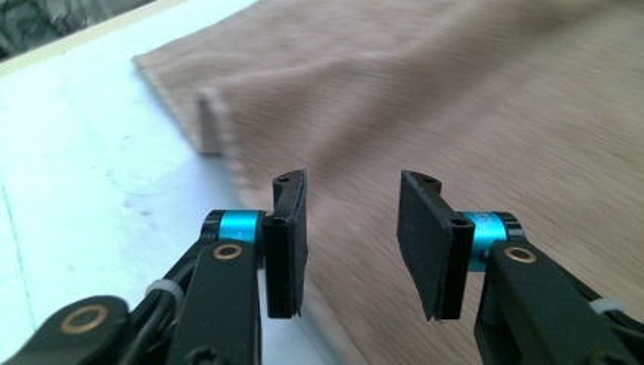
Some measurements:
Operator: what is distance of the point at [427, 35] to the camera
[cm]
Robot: ~23.8 cm
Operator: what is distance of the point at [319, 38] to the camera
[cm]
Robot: ~25.1 cm
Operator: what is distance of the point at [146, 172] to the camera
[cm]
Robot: ~19.0 cm
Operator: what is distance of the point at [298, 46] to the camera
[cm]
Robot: ~24.9 cm
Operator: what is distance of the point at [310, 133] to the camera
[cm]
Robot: ~19.3 cm
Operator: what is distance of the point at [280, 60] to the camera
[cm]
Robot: ~24.1 cm
